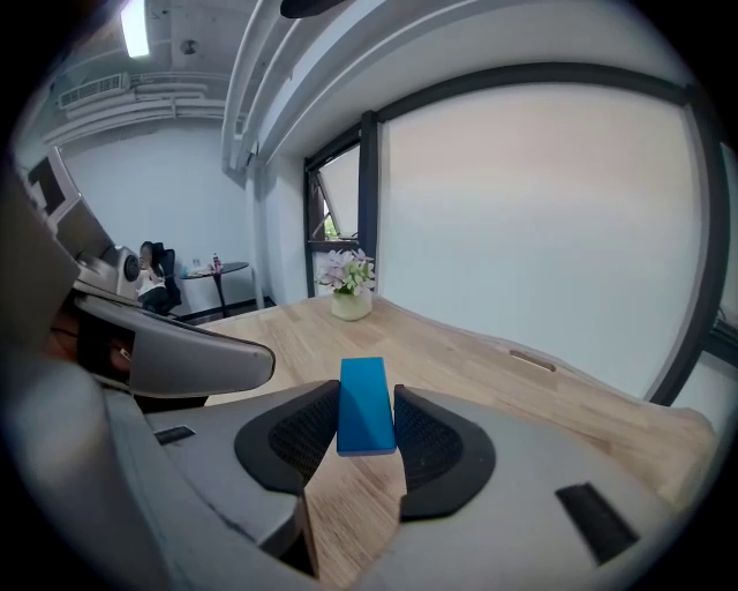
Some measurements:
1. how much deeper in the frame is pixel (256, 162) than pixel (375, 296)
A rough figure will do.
86 cm
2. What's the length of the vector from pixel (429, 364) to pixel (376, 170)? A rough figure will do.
106 cm
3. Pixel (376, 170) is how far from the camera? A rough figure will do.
91 cm
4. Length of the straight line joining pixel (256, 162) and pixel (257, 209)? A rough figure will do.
58 cm
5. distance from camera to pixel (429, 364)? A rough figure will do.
32 cm
